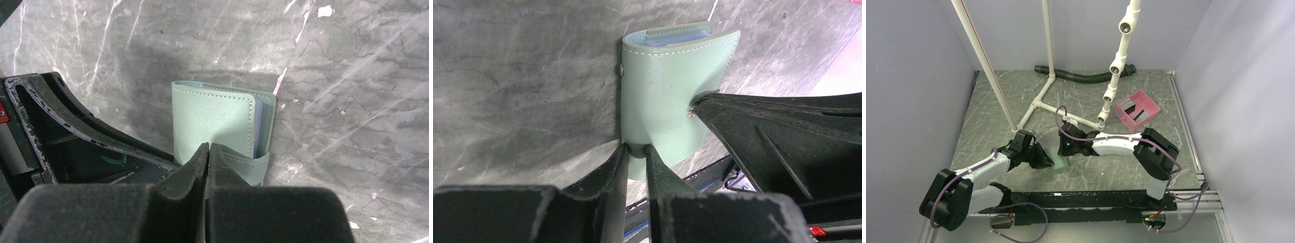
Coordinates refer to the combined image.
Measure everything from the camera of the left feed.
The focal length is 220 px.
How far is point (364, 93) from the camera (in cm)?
12.7
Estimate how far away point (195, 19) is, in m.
0.163
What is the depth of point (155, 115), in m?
0.211
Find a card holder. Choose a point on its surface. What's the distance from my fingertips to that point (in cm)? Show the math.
Where the fingertips would meet: pixel (209, 148), depth ≈ 14.9 cm
Card holder: pixel (213, 116), depth ≈ 14.7 cm
Ahead = object depth − fingertip depth = 14.7 − 14.9 = -0.2 cm
Right of the fingertips ≈ 0.2 cm
Down from the fingertips ≈ -2.1 cm
Straight-line distance = √(ahead² + right² + down²) = √((-0.2)² + 0.2² + (-2.1)²) = 2.1 cm
